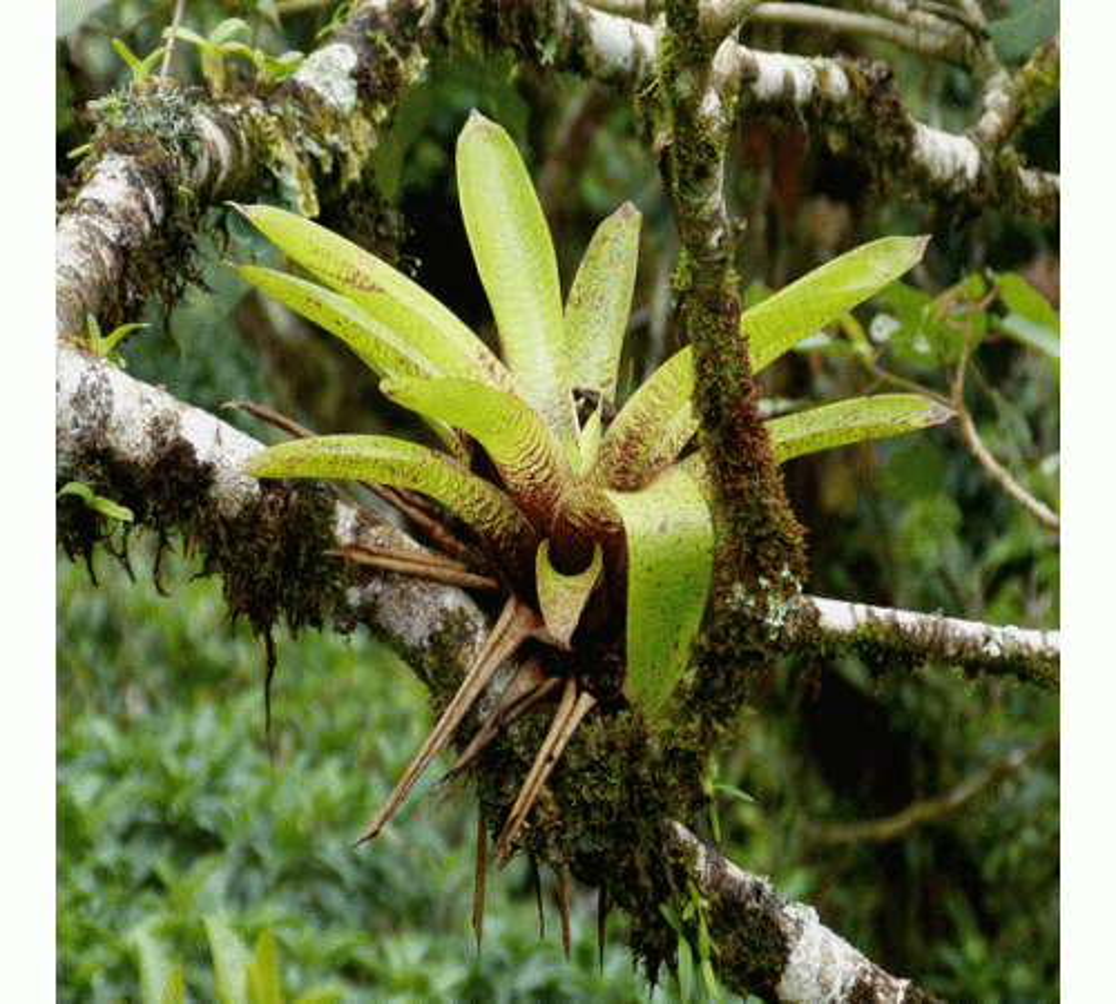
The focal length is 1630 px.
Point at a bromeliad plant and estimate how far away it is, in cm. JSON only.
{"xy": [541, 454], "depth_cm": 125.7}
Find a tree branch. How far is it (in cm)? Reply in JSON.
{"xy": [922, 641], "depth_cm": 137.9}
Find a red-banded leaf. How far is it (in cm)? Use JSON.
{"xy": [516, 268], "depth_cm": 137.1}
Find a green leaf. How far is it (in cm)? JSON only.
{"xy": [764, 335], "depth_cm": 126.1}
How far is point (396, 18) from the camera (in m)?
1.64
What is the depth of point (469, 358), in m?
1.31
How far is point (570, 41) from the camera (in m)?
1.77
